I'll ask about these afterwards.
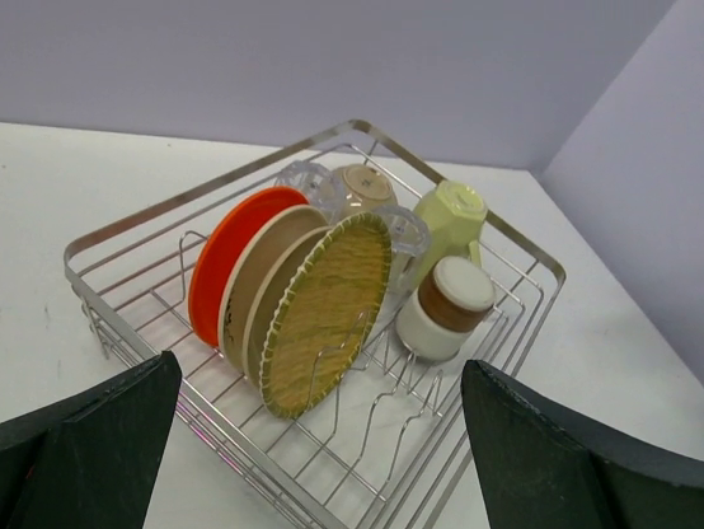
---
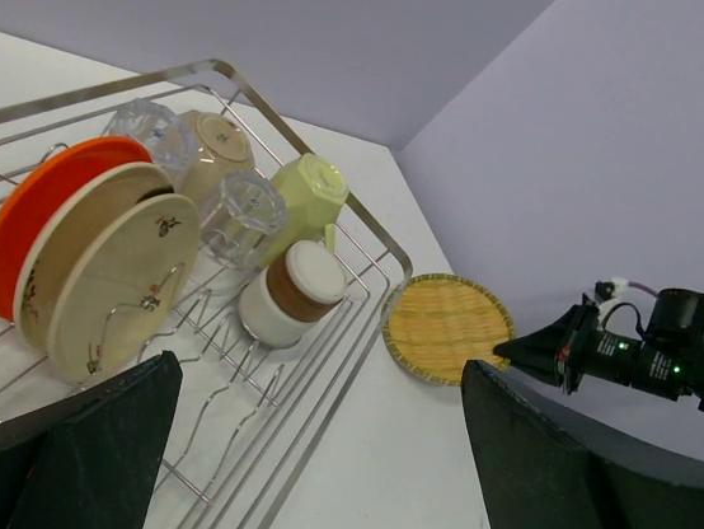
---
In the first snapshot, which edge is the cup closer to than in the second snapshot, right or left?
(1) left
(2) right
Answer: (2)
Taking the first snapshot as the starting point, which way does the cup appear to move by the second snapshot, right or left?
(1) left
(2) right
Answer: (1)
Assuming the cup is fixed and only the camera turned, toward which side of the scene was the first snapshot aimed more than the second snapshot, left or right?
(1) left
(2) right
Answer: (1)
